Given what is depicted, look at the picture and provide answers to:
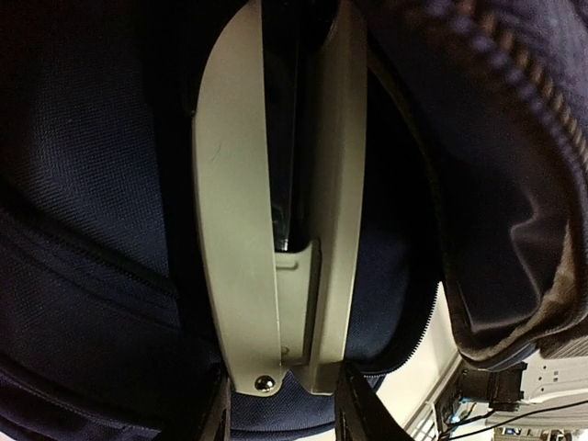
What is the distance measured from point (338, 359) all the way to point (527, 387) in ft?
1.579

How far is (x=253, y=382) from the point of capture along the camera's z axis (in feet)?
0.266

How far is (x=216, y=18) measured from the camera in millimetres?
61

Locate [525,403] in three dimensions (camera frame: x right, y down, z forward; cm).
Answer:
(36.8, 29.0, 32.0)

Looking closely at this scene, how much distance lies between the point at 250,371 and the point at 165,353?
0.95 inches

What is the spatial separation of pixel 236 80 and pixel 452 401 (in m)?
0.602

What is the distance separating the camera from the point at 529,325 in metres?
0.061

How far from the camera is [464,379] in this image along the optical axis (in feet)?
1.481

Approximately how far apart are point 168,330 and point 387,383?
37.2 cm

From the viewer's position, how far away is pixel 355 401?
67 millimetres

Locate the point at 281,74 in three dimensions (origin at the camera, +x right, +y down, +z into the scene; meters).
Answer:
(-0.001, -0.035, 0.073)

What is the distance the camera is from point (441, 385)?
437mm

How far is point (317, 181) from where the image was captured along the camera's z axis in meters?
0.079

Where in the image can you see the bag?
(84, 211)

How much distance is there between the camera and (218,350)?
8.3 cm
